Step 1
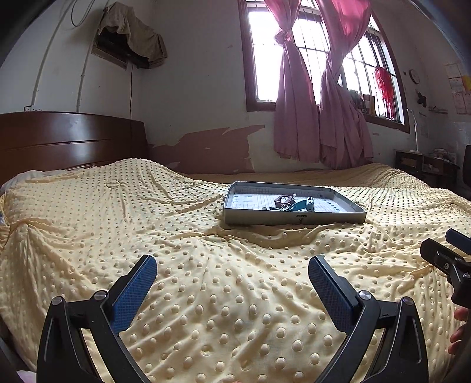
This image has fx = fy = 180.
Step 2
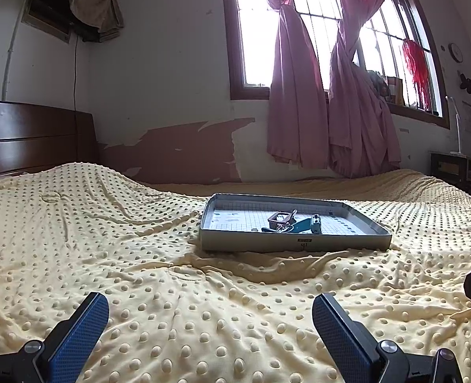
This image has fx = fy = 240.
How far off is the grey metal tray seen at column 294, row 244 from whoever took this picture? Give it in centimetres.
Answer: 37.0
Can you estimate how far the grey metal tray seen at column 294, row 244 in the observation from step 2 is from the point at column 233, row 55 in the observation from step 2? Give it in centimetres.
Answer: 132.1
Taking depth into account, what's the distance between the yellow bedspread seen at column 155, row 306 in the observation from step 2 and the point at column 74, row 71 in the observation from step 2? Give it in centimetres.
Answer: 147.8
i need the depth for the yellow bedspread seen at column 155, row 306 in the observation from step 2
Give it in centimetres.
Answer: 22.3
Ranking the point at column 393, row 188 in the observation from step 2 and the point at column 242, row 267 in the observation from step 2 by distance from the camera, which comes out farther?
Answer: point at column 393, row 188 in the observation from step 2
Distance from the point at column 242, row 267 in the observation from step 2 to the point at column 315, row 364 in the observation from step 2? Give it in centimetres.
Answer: 20.0
